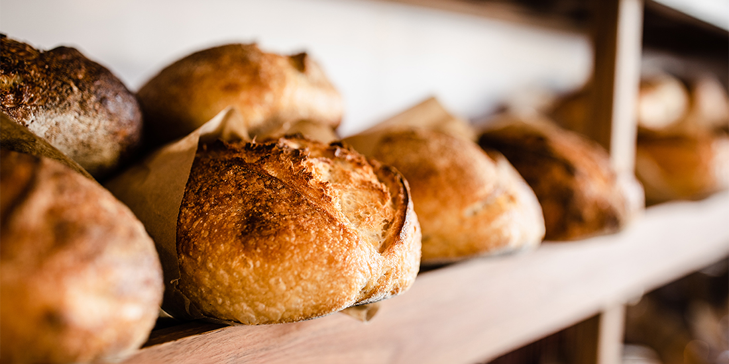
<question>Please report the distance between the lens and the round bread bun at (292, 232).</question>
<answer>377mm</answer>
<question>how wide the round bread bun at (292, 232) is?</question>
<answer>152mm</answer>
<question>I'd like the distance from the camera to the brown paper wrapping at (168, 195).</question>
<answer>422mm</answer>
